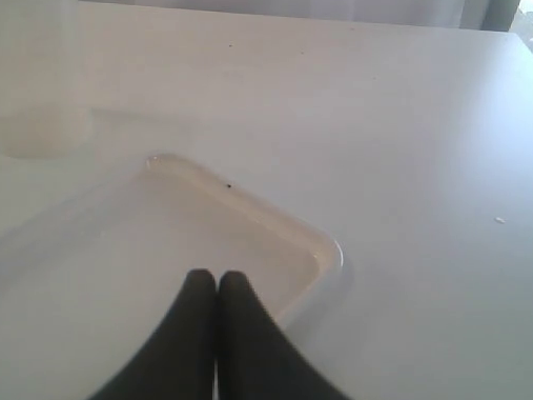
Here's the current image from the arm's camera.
State the distance between the gripper fingertips and the white tray at (x=66, y=292). Answer in mm.
Around 193 millimetres
Lateral offset direction of the frosted cup at (x=18, y=60) relative to the TCP: left or right?
Left
From the fingertips, how far forward (along the gripper axis) is the frosted cup at (x=18, y=60), in mm?
Around 236 millimetres
